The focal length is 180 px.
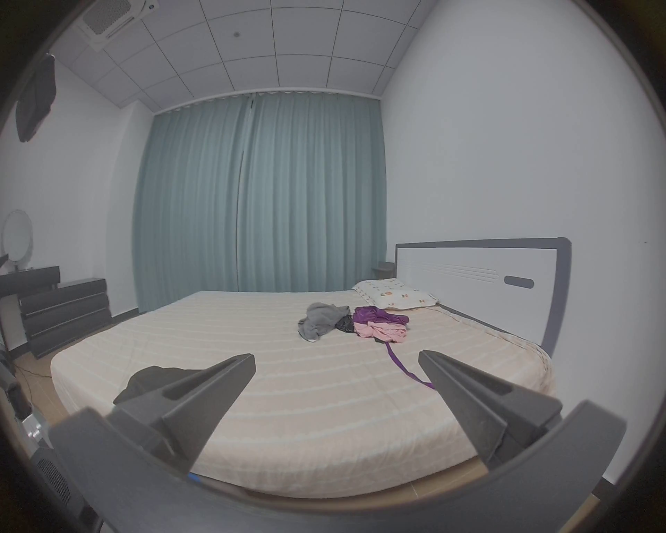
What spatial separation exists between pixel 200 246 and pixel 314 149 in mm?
1702

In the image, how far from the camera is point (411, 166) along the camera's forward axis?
1.412m

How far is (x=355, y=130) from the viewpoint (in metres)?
1.882

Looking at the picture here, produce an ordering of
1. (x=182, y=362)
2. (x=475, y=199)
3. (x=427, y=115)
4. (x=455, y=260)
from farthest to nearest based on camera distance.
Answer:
1. (x=427, y=115)
2. (x=455, y=260)
3. (x=475, y=199)
4. (x=182, y=362)

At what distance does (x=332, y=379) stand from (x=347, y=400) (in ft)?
0.320

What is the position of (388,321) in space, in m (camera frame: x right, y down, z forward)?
(0.254, 0.247, 0.775)

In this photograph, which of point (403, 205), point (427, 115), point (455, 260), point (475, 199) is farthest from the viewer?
point (403, 205)

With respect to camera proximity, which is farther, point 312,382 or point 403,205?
point 403,205

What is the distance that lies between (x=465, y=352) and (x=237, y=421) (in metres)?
0.785

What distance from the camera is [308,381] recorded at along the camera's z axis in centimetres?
48.1

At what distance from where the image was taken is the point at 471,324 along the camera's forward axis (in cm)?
77.7

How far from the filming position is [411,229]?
1.498m

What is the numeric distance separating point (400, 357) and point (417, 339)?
6.66 inches

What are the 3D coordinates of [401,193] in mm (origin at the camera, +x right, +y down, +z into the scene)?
(683, -720, 1633)

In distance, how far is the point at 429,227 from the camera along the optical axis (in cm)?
123.1

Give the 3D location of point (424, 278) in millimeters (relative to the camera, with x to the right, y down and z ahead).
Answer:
(707, 88, 1298)

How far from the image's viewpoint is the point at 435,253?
3.794ft

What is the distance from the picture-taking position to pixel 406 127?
139.4cm

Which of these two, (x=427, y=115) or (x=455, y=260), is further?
(x=427, y=115)

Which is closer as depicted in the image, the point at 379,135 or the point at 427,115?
the point at 427,115

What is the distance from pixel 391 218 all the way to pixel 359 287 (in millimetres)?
868

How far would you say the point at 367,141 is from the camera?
1.914 meters

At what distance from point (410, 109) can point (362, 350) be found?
79.32 inches
